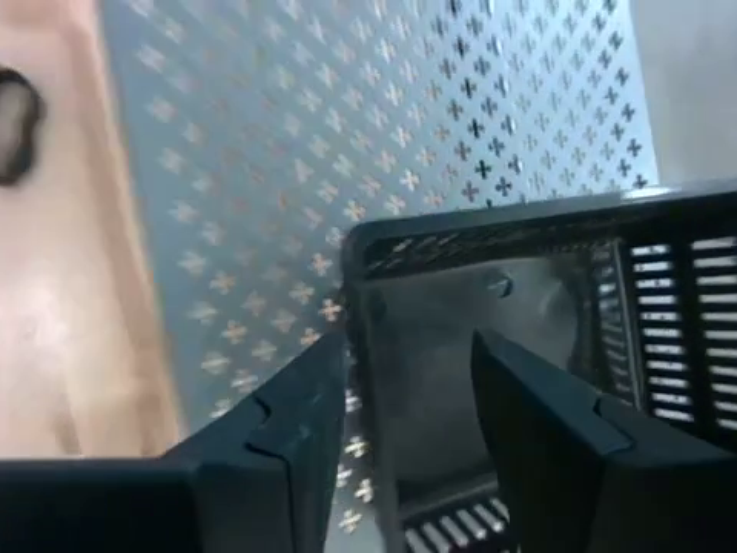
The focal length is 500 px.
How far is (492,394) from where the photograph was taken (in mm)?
94

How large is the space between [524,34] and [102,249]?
247mm

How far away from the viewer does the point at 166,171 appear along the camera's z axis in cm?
17.1

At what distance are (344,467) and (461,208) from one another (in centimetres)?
11.5

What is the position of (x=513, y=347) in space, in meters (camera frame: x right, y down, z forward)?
(0.028, 0.014, 0.096)

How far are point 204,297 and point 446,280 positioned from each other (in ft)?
0.34

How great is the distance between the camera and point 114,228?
28.2 cm

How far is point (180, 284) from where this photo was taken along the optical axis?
0.17 metres

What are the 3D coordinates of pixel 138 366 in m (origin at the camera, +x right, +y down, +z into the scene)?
(-0.133, 0.052, 0.289)

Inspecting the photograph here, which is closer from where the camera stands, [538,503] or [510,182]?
[538,503]

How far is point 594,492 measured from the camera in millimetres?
62

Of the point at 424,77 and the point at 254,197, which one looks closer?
the point at 254,197

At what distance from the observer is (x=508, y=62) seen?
0.731ft

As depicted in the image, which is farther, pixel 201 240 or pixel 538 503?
pixel 201 240

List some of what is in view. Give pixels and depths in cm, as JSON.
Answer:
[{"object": "shelf", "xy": [390, 108], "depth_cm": 20.1}]

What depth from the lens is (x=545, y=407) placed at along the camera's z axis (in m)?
0.07

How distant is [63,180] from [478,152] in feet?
0.72

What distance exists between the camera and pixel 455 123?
212 mm
